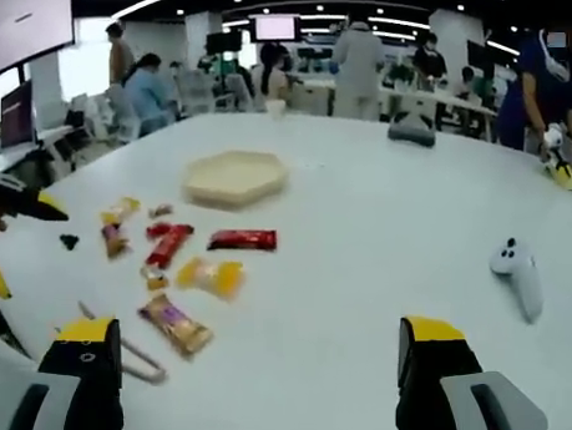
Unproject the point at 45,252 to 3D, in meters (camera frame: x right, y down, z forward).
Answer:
(-0.407, 0.074, 0.309)

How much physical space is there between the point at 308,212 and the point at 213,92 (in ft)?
8.043

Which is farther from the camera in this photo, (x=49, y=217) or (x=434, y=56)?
(x=434, y=56)

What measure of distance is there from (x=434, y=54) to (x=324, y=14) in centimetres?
315.4

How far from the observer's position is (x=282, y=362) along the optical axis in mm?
214

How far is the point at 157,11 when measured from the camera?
4132 mm

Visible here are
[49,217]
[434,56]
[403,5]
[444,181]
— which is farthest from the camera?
[403,5]

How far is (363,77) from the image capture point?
2.036 metres

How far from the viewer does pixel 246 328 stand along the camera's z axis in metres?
0.245

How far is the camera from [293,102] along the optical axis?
2.623 meters

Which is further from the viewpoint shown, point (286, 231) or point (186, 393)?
point (286, 231)

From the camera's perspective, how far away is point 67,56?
9.380 feet

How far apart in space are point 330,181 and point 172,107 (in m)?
2.067

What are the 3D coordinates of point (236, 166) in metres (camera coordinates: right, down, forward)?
(-0.111, -0.109, 0.577)

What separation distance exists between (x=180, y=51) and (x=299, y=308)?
22.170 feet

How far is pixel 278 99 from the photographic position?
2427 millimetres

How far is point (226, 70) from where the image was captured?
11.500ft

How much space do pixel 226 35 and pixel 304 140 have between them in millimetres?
3591

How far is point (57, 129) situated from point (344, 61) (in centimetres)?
264.9

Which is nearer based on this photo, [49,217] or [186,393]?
[186,393]

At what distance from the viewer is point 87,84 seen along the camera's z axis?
3453 mm

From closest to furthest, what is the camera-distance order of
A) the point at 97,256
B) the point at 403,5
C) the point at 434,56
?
the point at 97,256
the point at 434,56
the point at 403,5

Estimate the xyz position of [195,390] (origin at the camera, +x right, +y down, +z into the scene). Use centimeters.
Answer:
(-7.4, 15.4, 18.2)
